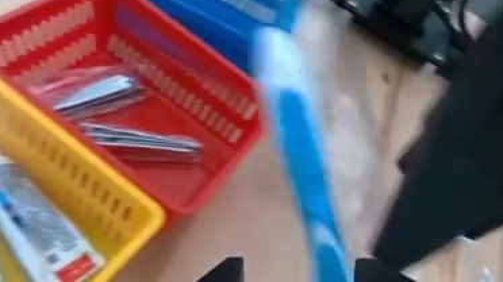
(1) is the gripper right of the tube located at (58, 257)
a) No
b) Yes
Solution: b
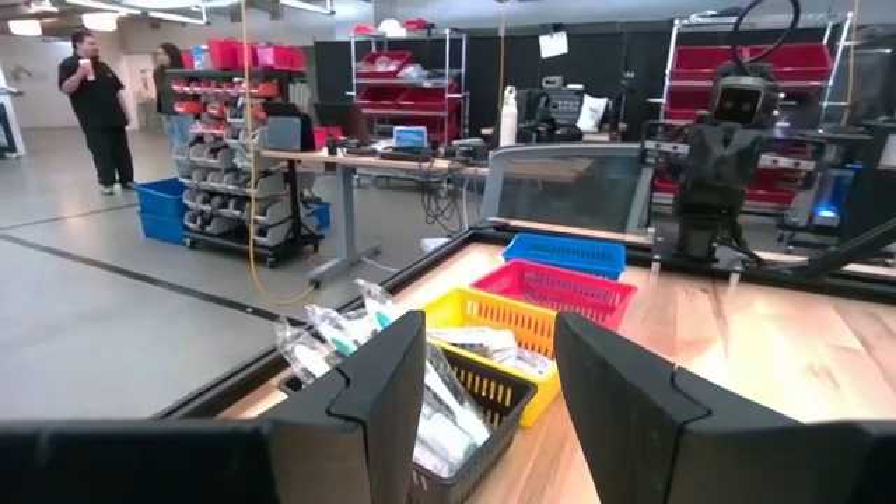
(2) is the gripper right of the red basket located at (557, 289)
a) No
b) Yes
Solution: a
